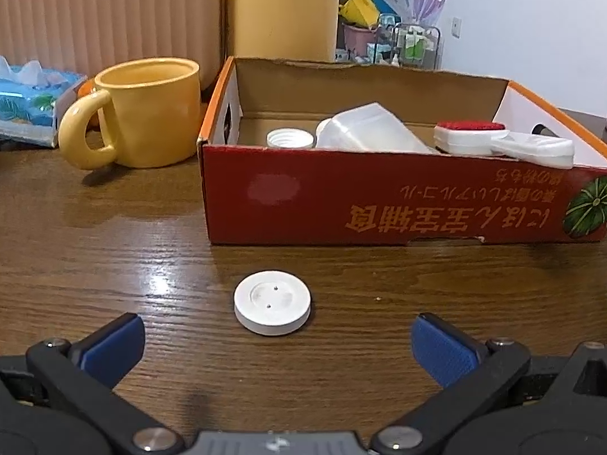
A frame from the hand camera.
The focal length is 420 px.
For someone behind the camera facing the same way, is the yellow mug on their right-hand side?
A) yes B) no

B

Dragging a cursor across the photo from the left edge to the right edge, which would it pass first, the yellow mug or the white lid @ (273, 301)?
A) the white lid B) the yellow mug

B

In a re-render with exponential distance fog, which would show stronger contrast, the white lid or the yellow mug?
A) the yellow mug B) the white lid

B

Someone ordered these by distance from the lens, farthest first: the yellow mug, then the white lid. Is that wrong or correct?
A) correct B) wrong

A

